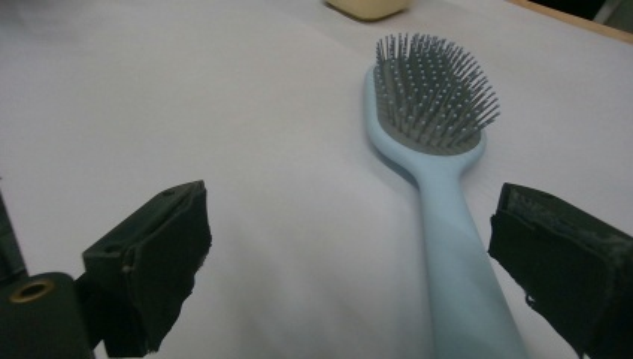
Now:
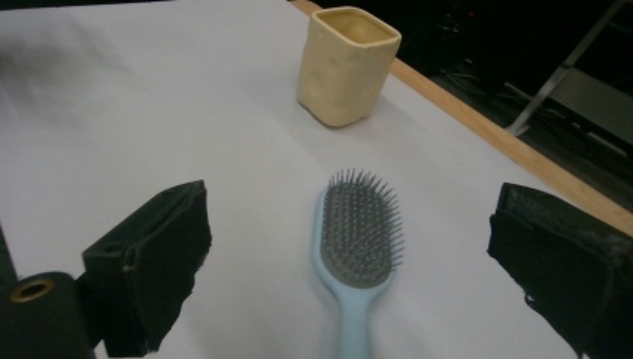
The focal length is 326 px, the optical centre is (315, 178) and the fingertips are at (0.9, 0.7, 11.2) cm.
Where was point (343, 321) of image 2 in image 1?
[426, 196]
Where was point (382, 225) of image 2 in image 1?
[458, 83]
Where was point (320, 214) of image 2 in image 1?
[370, 87]
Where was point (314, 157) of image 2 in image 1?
[351, 47]
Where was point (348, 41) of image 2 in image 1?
out of view
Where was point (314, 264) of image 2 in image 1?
[371, 138]
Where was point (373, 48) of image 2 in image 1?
out of view
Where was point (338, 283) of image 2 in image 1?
[410, 152]
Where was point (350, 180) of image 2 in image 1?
[403, 45]
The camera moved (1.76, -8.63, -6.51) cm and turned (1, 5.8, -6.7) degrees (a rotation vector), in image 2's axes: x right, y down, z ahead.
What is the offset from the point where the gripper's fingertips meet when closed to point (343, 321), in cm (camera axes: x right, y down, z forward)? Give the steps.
Match in image 1: (426, 196)
Lens distortion: small
Corrected for the turn = (426, 196) rotated by (-1, -5.8, 6.7) degrees = (387, 212)
Parallax in y = 212 - 321 = -109 px
Pixels from centre = 212 - 178 = 34 px
Depth = (focal length * move down - pixels from centre * move ahead) / parallax = (326 * (-8.63) - 34 * (-6.51)) / (-109) = (-2813.38 - (-221.34)) / (-109) = -2592.04 / (-109) = 23.8 cm
Right of the camera = (x - centre x) * depth / focal length = (343 - 315) * 23.8 / 326 = 2.0 cm
Down from the camera = (y - centre y) * depth / focal length = (321 - 178) * 23.8 / 326 = 10.4 cm
From the fingertips = (right, down, depth) - fingertips = (2.0, 10.4, 23.8) - (0.9, 0.7, 11.2) = (1.1, 9.7, 12.6) cm
Between the fingers? no
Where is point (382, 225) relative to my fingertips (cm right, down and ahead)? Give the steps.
Match in image 1: (458, 83)
Lens distortion: small
Corrected for the turn = (458, 83) rotated by (-1, -5.8, 6.7) degrees = (429, 107)
Parallax in y = 107 - 225 = -118 px
Pixels from centre = 107 - 178 = -71 px
Depth = (focal length * move down - pixels from centre * move ahead) / parallax = (326 * (-8.63) - (-71) * (-6.51)) / (-118) = (-2813.38 - 462.21) / (-118) = -3275.59 / (-118) = 27.8 cm
Right of the camera = (x - centre x) * depth / focal length = (382 - 315) * 27.8 / 326 = 5.7 cm
Down from the camera = (y - centre y) * depth / focal length = (225 - 178) * 27.8 / 326 = 4.0 cm
From the fingertips = (right, down, depth) - fingertips = (5.7, 4.0, 27.8) - (0.9, 0.7, 11.2) = (4.8, 3.3, 16.6) cm
Between the fingers? no
